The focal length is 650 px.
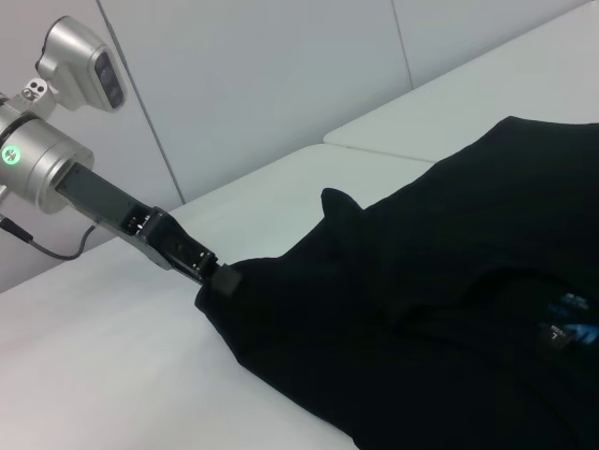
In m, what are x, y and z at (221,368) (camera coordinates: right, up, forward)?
(-0.055, -0.102, 0.464)

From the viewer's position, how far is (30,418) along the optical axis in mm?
486

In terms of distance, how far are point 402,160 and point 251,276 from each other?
275 millimetres

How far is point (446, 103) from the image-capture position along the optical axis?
86.0 centimetres

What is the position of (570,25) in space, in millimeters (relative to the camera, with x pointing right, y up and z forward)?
(427, 315, 1020)

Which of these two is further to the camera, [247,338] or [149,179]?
[149,179]

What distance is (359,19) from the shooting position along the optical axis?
0.917m

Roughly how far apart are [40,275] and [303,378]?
45.2 cm

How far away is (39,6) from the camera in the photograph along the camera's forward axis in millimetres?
723

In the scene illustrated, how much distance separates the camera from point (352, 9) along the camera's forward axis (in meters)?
0.908

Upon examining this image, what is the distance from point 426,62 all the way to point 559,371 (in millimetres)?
727

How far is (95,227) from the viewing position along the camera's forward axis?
809 millimetres

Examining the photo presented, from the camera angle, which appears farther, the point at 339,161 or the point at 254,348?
the point at 339,161

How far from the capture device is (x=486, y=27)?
1.028 meters

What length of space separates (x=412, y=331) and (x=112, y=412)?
21.5 cm

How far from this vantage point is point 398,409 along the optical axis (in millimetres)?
361

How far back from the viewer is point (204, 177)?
2.851ft

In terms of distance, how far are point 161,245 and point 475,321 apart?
0.234m

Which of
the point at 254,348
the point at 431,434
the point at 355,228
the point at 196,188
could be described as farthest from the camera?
the point at 196,188

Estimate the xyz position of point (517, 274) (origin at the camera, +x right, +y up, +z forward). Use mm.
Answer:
(148, -34, 441)

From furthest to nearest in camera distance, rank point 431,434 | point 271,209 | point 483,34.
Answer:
point 483,34
point 271,209
point 431,434

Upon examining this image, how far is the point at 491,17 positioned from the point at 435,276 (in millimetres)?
697

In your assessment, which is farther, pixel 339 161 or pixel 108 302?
pixel 339 161
